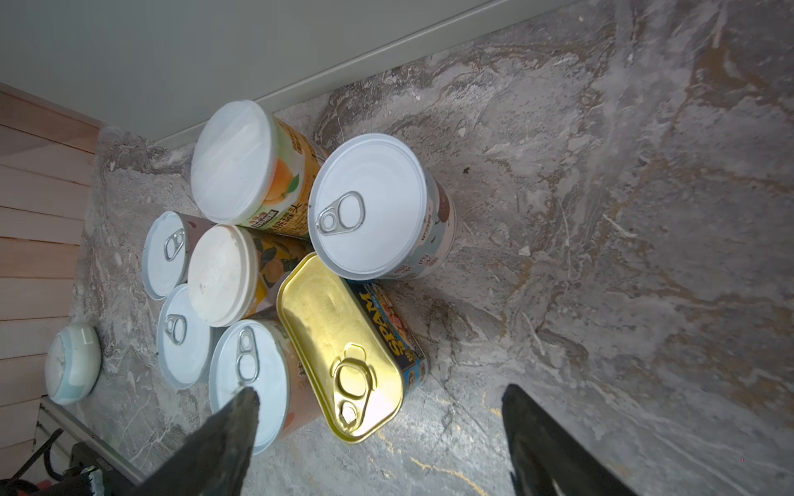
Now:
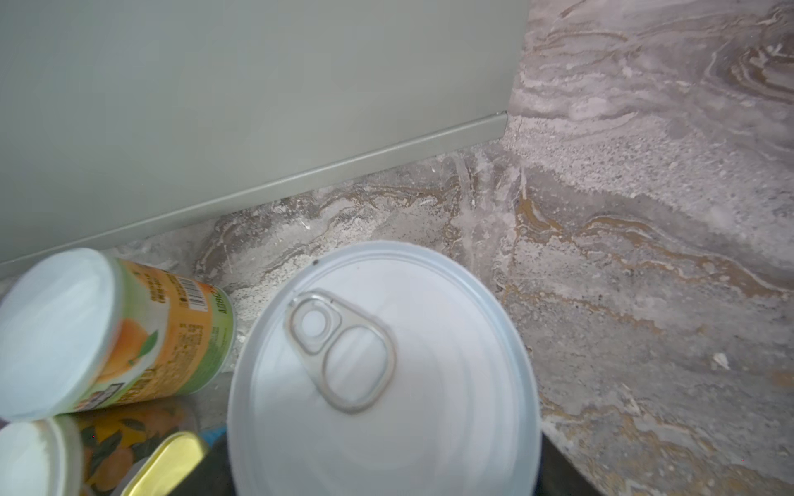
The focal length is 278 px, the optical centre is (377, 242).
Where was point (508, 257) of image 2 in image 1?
[665, 127]
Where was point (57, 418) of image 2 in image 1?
[239, 227]
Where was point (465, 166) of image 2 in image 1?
[630, 9]
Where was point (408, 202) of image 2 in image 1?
[539, 63]
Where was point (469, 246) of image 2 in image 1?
[611, 113]
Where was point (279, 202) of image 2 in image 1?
[390, 72]
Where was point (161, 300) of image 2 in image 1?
[300, 151]
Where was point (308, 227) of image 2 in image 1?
[418, 97]
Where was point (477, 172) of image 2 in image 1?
[647, 14]
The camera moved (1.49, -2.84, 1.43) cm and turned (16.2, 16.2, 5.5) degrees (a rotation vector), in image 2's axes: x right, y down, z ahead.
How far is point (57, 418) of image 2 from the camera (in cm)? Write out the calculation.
Same point in image 1: (239, 227)
Lens distortion: small, but non-square pixels can throw off triangulation
Estimated depth: about 12.8 cm
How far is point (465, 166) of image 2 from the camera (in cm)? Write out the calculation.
Same point in image 1: (630, 9)
Lens distortion: small, but non-square pixels can throw off triangulation
Estimated depth: about 19.9 cm
